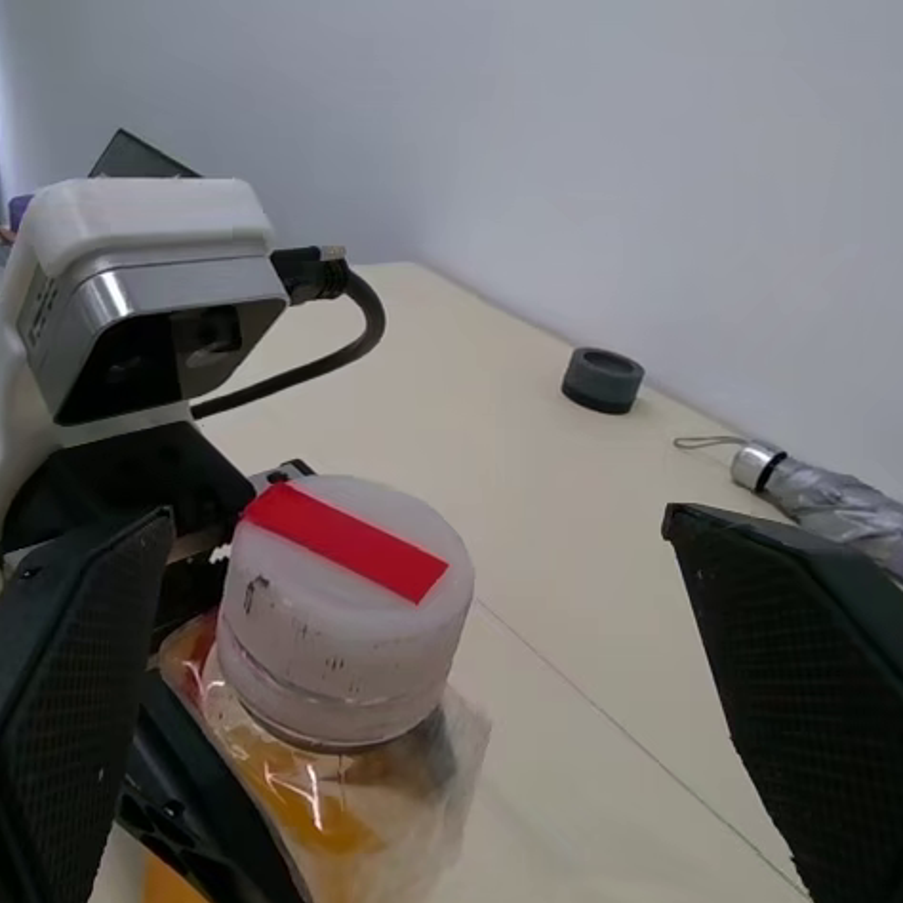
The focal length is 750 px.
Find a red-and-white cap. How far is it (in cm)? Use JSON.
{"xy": [338, 601], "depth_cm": 10.5}
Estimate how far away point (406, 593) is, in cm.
10.7
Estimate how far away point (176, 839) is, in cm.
12.0
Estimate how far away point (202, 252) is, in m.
0.137
